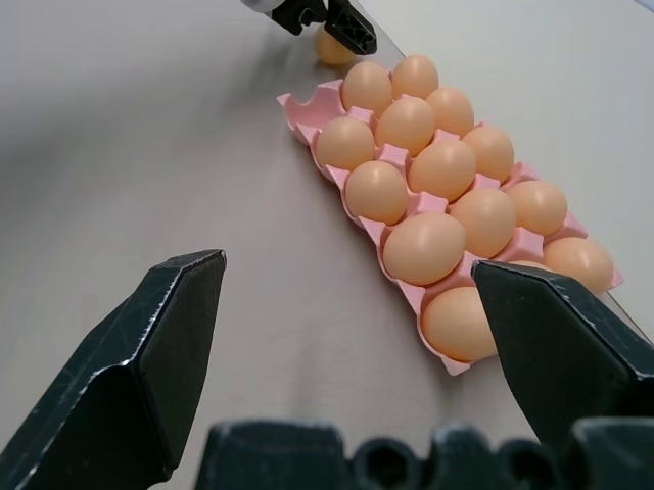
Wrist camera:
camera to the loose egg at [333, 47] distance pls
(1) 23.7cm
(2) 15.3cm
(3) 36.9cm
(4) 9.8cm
(3) 36.9cm

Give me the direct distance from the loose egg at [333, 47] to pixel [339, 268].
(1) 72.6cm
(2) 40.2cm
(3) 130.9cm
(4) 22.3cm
(4) 22.3cm

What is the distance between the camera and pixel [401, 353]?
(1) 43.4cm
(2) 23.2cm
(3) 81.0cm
(2) 23.2cm

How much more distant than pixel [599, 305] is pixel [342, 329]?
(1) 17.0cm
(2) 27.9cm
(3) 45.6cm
(1) 17.0cm

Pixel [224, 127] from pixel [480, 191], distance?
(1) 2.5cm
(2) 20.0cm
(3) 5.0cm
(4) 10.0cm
(2) 20.0cm

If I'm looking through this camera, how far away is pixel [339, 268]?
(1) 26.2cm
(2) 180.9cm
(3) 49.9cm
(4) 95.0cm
(1) 26.2cm

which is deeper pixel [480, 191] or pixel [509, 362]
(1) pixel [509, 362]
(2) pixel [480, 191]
(2) pixel [480, 191]

